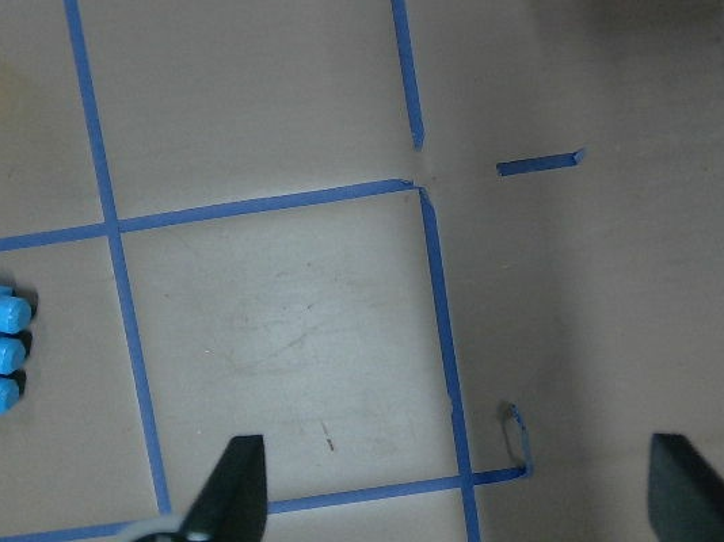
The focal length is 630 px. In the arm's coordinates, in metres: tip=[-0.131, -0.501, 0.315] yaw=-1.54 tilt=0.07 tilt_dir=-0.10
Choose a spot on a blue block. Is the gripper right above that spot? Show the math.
Blue block: pixel (4, 315)
Where the gripper would land: (429, 276)
Offset right in the image ≈ -0.310 m
Offset up in the image ≈ -0.018 m
Image right, in the arm's axes = (cos(yaw), sin(yaw)) = (cos(-1.54), sin(-1.54)) = (0.031, -1.000)
Image up, in the arm's axes = (-sin(yaw), cos(yaw)) = (1.000, 0.031)
Move = offset right × image right + offset up × image up = -0.310 × (0.031, -1.000) + (-0.018) × (1.000, 0.031) = (-0.028, 0.309) m
New position = tip + move = (-0.131, -0.501) + (-0.028, 0.309) = (-0.159, -0.192) m
Distance to move = √((-0.028)² + 0.309²) = 0.310 m
Lined up (within 0.02 m)? 0.310 ≥ 0.02, so no
